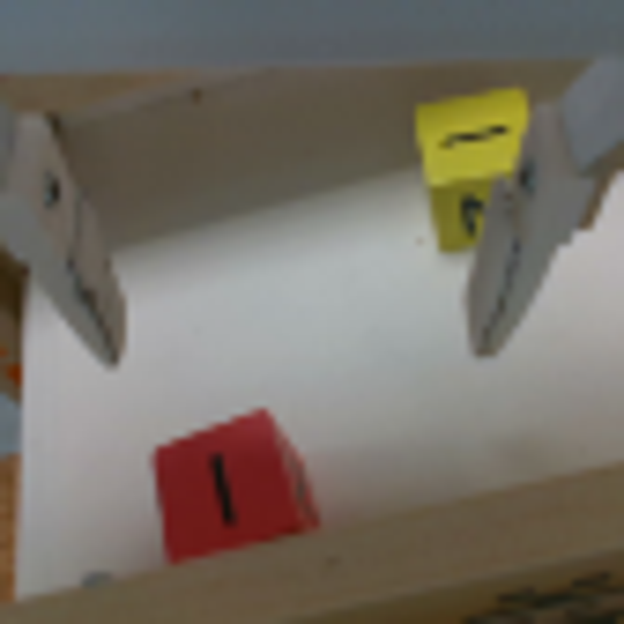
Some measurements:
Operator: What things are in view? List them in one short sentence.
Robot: A red block, a yellow block, two gripper fingers and a wooden-sided tray with a white bottom are in view.
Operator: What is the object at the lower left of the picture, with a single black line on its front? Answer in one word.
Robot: Block
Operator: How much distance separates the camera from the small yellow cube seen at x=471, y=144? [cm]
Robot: about 23.4 cm
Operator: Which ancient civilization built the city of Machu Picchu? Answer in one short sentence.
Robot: Machu Picchu was built by the Inca.
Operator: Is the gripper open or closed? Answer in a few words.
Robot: It is open.
